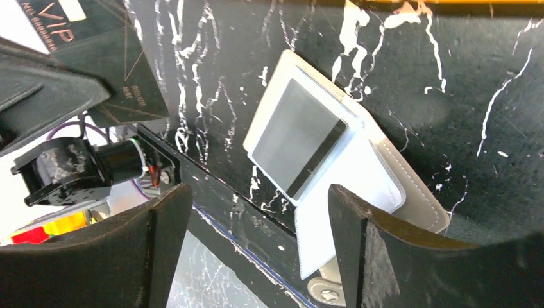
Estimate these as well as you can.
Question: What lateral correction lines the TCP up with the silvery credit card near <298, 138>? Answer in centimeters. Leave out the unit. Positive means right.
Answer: 2.8

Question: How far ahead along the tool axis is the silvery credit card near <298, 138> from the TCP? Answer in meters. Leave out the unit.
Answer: 0.063

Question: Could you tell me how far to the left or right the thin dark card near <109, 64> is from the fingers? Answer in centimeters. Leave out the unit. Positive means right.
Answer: -9.0

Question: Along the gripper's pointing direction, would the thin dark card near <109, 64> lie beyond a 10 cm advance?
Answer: No

